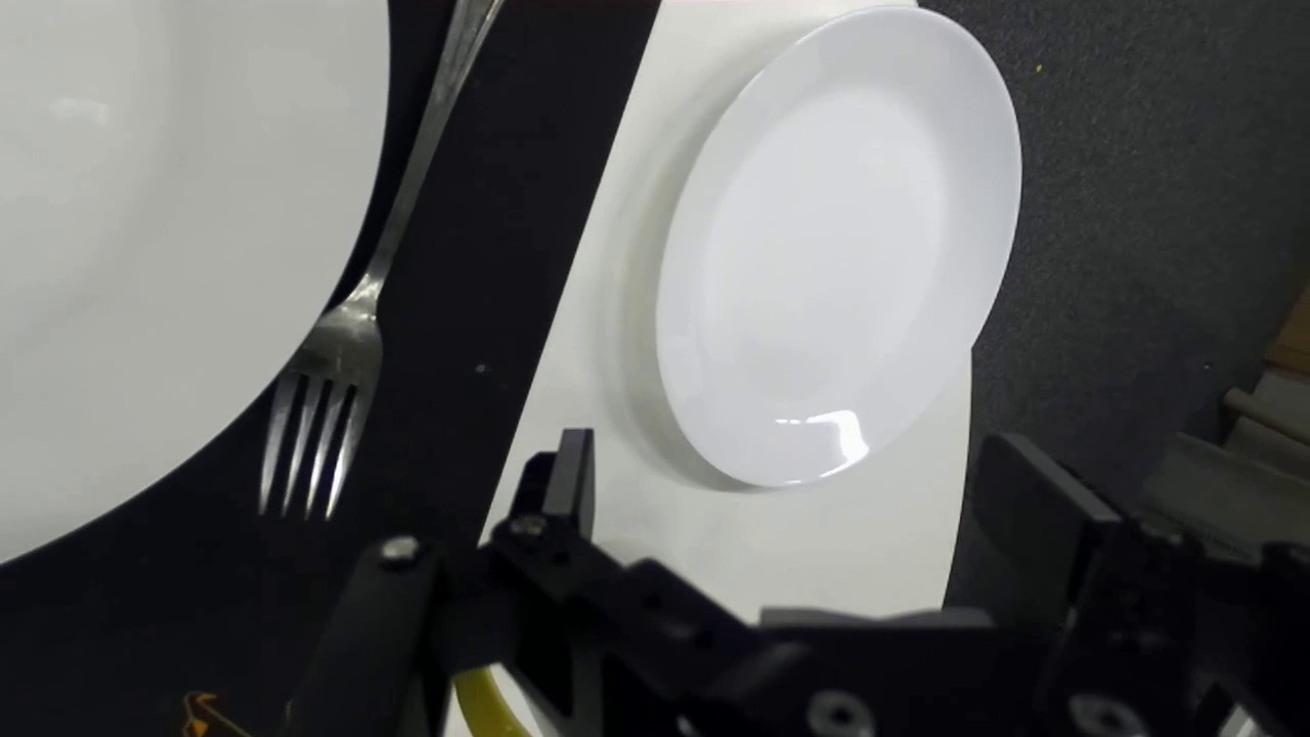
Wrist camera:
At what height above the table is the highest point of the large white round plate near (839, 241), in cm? about 2.1 cm
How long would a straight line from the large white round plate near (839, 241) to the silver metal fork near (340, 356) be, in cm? about 19.9 cm
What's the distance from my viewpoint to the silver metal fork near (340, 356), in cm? about 19.9 cm
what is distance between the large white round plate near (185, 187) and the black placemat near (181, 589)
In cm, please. about 11.8 cm
